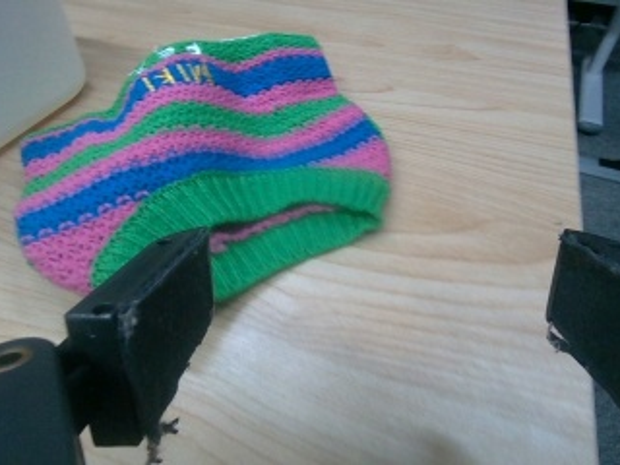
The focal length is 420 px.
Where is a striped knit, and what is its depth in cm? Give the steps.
Pixel: (229, 148)
Opposite edges: (23, 251), (349, 102)
Span in the image = sqrt((349 - 23)**2 + (251 - 102)**2) = 358 px
Actual span ~ 15.3 cm
Depth = focal length * actual span / span in the image = 420 * 15.3 / 358 = 17.9 cm
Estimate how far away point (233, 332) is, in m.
0.146
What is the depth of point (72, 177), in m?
0.156
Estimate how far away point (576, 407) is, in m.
0.131
